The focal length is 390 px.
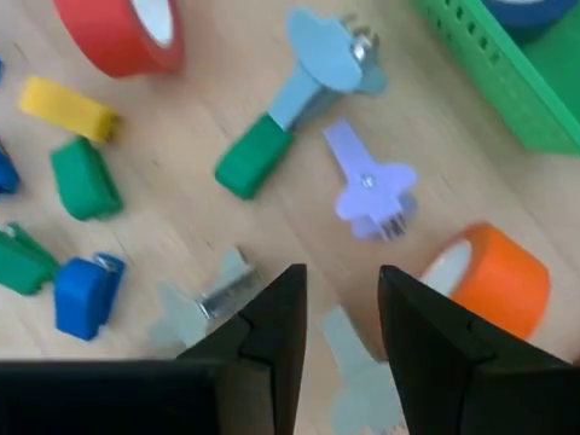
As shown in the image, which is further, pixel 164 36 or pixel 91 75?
pixel 91 75

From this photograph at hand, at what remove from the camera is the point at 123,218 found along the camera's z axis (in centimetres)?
19.9

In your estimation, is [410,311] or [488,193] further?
[488,193]

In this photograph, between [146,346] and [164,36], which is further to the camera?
[146,346]

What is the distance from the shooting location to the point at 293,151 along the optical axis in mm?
188

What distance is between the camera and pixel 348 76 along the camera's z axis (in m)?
0.142

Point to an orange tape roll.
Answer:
(493, 284)

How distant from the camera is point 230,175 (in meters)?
0.170

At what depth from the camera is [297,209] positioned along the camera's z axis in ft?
0.616

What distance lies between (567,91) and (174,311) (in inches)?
7.68

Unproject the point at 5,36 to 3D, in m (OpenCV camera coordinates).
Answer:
(-0.146, -0.093, 0.208)

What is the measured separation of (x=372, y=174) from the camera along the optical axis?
14.9 cm

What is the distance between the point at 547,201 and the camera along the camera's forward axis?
172 millimetres

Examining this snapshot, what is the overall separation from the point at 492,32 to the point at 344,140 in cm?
6.5

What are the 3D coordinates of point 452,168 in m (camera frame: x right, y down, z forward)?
(0.075, -0.023, 0.178)

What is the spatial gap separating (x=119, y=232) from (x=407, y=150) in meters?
0.147

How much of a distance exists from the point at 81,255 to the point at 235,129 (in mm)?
100

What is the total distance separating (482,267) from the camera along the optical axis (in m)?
0.123

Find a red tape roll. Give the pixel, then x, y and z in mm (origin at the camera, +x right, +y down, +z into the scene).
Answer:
[123, 29], at (-62, -70, 149)
